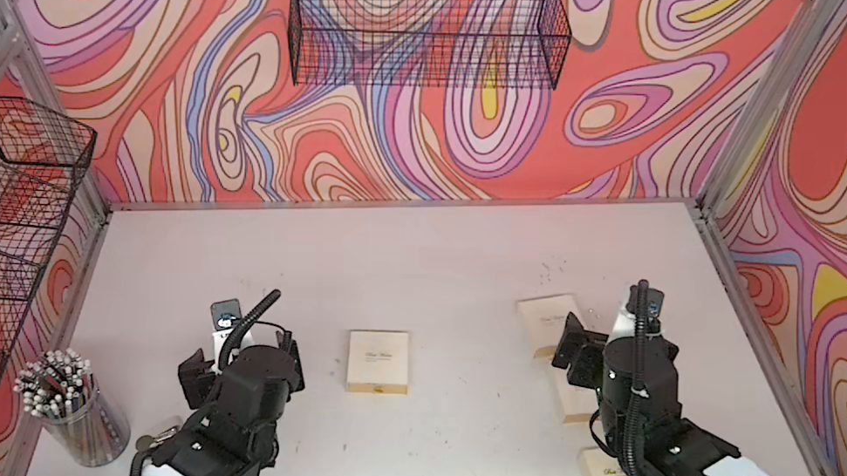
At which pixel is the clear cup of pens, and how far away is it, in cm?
(61, 388), 77.7 cm
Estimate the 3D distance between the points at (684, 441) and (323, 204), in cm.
81.0
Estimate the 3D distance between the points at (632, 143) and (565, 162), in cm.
12.0
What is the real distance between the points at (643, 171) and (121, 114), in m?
0.96
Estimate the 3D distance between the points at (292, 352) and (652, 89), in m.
0.76
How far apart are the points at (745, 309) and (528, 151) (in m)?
0.47
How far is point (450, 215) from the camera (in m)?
1.26
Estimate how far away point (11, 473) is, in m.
0.94
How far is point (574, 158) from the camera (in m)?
1.20
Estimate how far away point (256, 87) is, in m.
1.07
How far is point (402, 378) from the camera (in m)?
0.95
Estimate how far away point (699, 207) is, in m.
1.25
